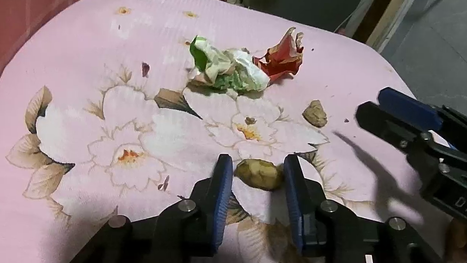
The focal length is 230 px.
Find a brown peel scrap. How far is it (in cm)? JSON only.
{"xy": [259, 174], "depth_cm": 11.4}
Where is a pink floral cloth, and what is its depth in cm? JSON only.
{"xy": [77, 59], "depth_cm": 12.6}
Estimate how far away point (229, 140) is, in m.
0.130
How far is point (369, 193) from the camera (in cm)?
12.5
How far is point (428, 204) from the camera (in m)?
0.134
